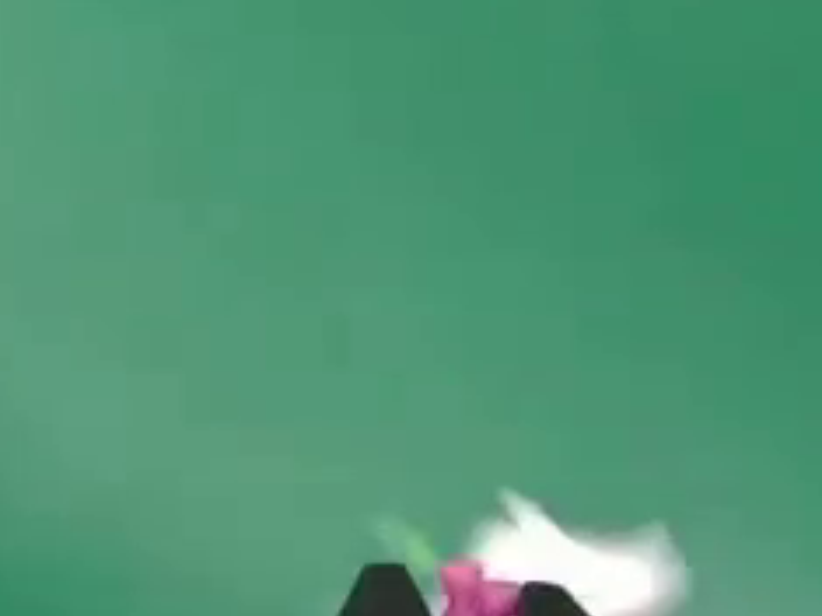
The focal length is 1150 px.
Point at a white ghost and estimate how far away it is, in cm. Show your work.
Position in the image: (624, 575)
Endpoints: (505, 514), (679, 603)
Span in the image = sqrt((679 - 505)**2 + (603 - 514)**2) = 195 px
Physical span ~ 3.2 cm
Depth = focal length * physical span / span in the image = 1150 * 3.2 / 195 = 18.9 cm
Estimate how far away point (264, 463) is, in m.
0.212
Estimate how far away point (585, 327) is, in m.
0.205
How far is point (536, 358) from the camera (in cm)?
20.6
